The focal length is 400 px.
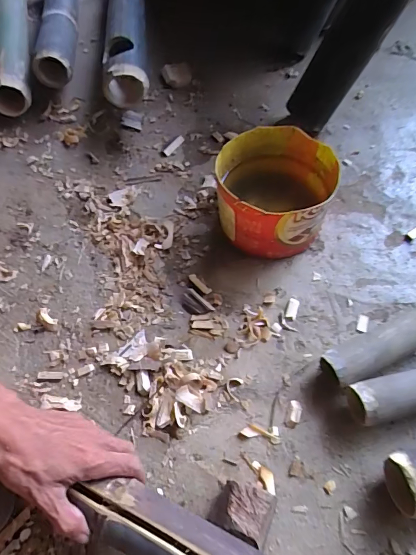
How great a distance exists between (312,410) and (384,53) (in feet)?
2.070

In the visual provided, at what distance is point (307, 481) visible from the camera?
0.405 meters

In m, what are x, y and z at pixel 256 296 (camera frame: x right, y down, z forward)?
(0.061, 0.024, 0.505)

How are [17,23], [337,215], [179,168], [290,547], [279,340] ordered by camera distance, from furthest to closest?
[17,23], [179,168], [337,215], [279,340], [290,547]

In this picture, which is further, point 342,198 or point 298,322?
point 342,198

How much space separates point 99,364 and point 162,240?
184mm

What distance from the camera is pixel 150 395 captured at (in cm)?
44.1

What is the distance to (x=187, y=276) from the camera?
0.525m

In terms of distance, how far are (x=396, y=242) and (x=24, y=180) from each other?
55.7 centimetres

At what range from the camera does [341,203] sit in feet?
1.884

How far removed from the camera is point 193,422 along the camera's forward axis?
1.429 feet

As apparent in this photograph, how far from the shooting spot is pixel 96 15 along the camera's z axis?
0.828 m

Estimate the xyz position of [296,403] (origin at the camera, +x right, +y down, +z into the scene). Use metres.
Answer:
(0.097, 0.138, 0.440)

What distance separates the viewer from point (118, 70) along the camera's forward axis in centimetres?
56.8

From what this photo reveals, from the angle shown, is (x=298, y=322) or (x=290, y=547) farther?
(x=298, y=322)

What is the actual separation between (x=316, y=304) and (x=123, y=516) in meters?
0.314

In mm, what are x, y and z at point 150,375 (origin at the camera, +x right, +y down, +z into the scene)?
(-66, 111, 457)

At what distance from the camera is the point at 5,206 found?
594 mm

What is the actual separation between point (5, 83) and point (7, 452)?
57.3cm

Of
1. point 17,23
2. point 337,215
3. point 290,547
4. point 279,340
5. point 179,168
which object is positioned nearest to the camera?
point 290,547

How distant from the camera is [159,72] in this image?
28.33 inches

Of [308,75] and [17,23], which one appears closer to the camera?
[308,75]

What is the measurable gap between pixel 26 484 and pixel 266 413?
9.53 inches
